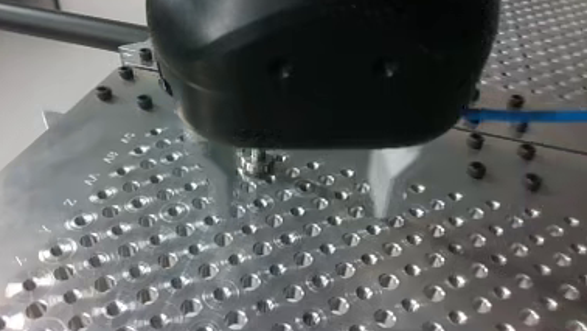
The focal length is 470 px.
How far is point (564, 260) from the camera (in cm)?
23.5
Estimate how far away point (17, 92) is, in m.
1.545
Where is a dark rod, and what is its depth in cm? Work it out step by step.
Location: (64, 27)
Opposite edges: (38, 36), (42, 10)
Apparent size = sqrt((42 - 38)**2 + (36 - 10)**2) = 26 px
Real size ~ 2.6 cm
Distance = focal length * real size / apparent size = 470 * 2.6 / 26 = 47.0 cm
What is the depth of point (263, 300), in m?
0.208
